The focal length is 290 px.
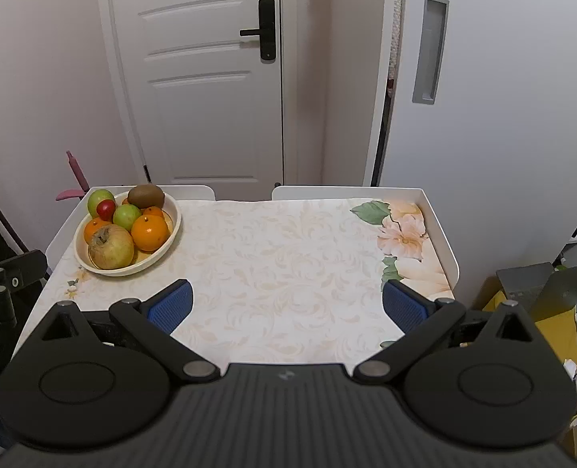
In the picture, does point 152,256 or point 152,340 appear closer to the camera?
point 152,340

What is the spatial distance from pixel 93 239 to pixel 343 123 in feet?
2.259

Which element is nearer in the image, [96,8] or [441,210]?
[441,210]

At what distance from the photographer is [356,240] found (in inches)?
18.19

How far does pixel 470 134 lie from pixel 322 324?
0.468 m

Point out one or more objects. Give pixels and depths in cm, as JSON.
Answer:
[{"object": "kiwi", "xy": [146, 196], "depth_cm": 45.5}, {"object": "cream bowl", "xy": [172, 238], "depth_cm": 42.0}, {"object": "brownish apple", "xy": [112, 247], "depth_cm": 36.5}, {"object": "table", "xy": [282, 254], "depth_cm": 44.3}]

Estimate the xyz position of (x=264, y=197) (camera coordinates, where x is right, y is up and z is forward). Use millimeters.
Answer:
(-128, 202, 1612)

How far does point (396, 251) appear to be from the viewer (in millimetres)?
445

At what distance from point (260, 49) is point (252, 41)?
0.173 feet

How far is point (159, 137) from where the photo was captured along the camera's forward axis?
1.341 m

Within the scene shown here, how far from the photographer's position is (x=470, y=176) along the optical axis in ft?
1.856

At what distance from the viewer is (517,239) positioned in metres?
0.718

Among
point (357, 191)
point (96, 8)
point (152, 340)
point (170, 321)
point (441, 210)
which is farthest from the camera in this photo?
point (96, 8)

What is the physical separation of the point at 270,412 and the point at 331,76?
3.644 feet

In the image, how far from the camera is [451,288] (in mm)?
381

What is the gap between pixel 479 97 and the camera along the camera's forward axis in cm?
43.6

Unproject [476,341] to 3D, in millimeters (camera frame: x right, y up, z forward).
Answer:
(49, -29, 63)

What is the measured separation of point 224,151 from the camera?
55.54 inches
